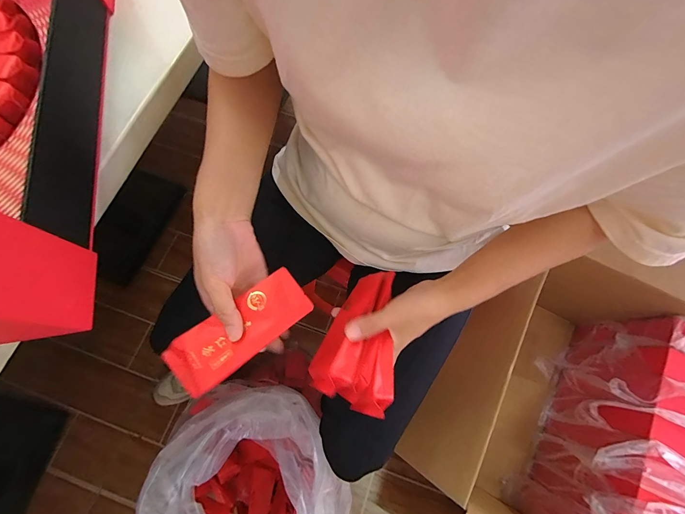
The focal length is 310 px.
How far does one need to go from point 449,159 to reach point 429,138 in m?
0.022

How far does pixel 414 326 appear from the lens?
12.85 inches

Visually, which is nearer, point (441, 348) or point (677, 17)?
point (677, 17)

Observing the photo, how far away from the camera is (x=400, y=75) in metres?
0.198

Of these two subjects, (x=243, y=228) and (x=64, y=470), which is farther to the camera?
(x=64, y=470)

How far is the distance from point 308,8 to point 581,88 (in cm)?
15.9

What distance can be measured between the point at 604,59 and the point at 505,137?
0.056m

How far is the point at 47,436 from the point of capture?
2.866 feet

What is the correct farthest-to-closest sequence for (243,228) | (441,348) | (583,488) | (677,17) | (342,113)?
(583,488) → (441,348) → (243,228) → (342,113) → (677,17)

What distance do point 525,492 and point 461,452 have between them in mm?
429

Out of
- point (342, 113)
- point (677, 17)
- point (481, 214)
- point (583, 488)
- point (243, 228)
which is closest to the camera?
point (677, 17)

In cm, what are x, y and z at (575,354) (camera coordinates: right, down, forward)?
(71.6, 29.8, 94.9)

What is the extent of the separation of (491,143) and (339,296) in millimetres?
856

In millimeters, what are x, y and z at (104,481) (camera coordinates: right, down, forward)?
(-673, 632, 871)

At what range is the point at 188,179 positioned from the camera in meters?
1.150

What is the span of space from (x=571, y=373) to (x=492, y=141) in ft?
3.357

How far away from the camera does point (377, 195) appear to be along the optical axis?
13.23 inches

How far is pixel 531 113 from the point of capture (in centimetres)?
18.5

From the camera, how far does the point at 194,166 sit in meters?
1.171

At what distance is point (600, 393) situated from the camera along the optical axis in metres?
0.767

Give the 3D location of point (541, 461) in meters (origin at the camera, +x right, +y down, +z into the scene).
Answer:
(0.557, 0.573, 0.867)

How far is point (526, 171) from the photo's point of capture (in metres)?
0.211

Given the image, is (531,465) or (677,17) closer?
(677,17)
